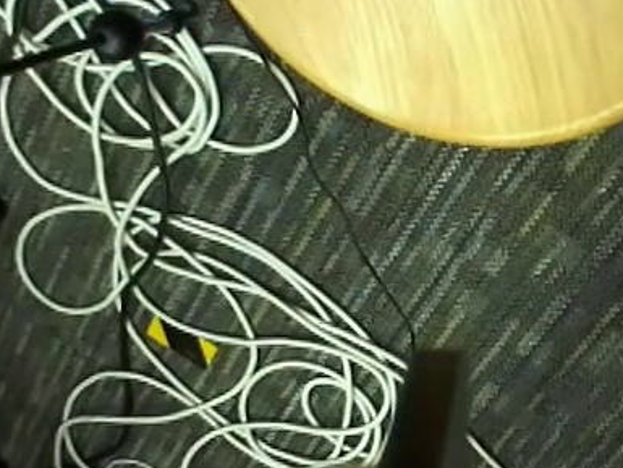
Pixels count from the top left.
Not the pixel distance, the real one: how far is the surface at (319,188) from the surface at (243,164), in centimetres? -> 11.9 cm
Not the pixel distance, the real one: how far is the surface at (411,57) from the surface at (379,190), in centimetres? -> 95.3 cm
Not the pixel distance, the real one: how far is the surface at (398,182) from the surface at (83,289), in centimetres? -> 62.8 cm
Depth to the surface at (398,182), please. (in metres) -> 1.571 m
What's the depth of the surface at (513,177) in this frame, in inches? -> 58.4 in
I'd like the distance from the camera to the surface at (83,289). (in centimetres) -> 197.2 cm
